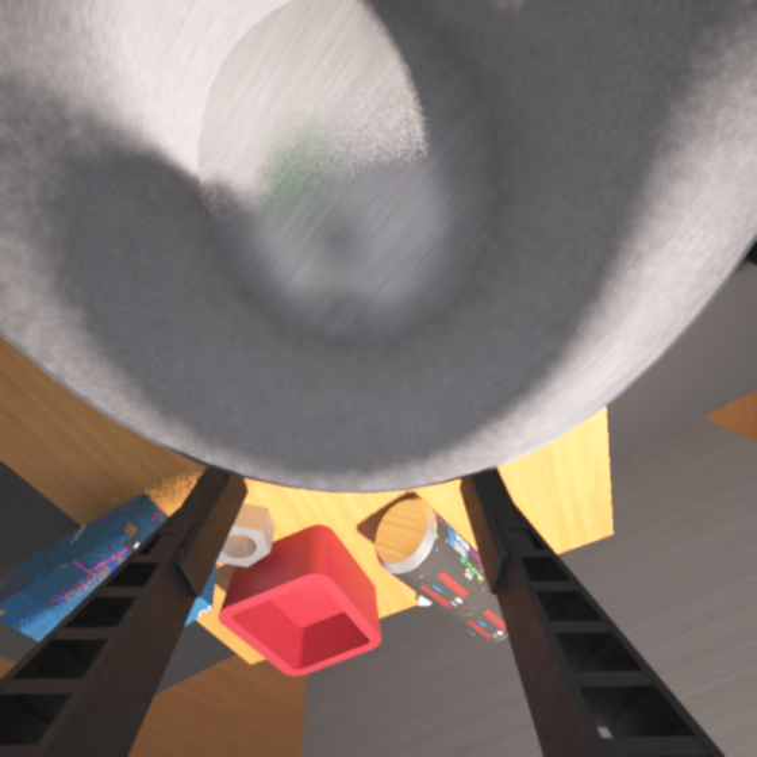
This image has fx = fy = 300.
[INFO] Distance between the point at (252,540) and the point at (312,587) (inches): 3
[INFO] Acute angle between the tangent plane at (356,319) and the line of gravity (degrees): 90
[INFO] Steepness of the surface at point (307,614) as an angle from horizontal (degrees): 0
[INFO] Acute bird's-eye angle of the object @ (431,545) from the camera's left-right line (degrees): 52
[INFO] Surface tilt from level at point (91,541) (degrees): 90
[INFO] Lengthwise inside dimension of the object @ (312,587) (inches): 4
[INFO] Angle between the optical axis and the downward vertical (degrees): 25
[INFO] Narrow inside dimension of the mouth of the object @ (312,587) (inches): 3
